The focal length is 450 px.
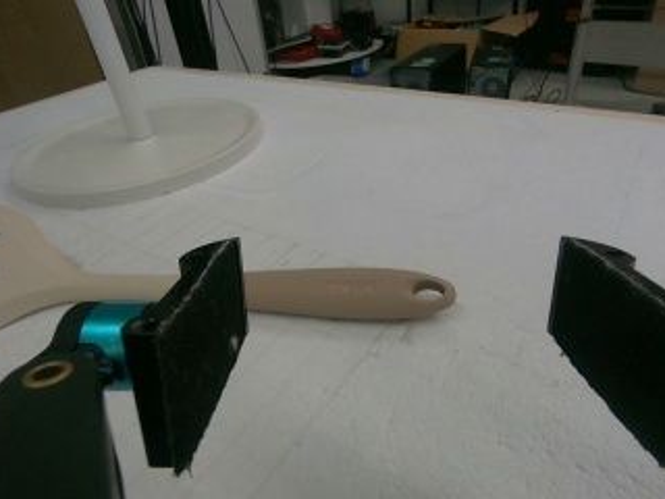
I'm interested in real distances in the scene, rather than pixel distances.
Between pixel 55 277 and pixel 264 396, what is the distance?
0.452 feet

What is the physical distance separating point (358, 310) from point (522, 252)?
9.6cm

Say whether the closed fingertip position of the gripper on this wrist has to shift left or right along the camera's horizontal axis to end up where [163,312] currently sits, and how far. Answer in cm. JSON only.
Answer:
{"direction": "left", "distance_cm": 4.0}

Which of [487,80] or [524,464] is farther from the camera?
[487,80]

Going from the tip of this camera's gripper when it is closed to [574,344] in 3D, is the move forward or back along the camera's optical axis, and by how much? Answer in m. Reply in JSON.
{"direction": "back", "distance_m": 0.018}

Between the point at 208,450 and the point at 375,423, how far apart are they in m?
0.060

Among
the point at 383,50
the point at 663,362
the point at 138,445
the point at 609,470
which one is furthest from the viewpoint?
the point at 383,50

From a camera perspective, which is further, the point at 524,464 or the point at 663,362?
the point at 524,464

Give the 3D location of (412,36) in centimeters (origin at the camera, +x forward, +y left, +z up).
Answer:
(249.0, -44.7, 118.7)

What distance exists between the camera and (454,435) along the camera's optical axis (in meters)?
0.153

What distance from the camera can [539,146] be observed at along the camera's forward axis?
326 mm

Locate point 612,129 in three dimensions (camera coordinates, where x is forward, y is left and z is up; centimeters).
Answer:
(33.5, -21.4, 9.2)

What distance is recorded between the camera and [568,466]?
14.0 centimetres

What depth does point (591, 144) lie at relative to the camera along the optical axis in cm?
32.0

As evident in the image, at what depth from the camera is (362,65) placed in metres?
2.859

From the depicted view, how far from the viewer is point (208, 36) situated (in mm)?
1400

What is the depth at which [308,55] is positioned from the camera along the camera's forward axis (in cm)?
282.3

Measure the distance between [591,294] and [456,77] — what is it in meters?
1.875

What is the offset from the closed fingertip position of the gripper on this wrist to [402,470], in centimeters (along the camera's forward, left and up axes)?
(3.4, -0.9, -6.6)

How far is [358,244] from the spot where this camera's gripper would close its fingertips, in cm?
14.0

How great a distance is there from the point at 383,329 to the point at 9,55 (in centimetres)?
184.7

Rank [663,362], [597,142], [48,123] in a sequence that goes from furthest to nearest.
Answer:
[48,123] > [597,142] > [663,362]

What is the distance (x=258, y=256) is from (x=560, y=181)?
0.638 feet

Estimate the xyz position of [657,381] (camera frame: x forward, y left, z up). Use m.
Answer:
(0.069, -0.051, -0.021)

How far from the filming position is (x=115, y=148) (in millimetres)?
388

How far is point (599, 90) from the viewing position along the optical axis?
2.140 m
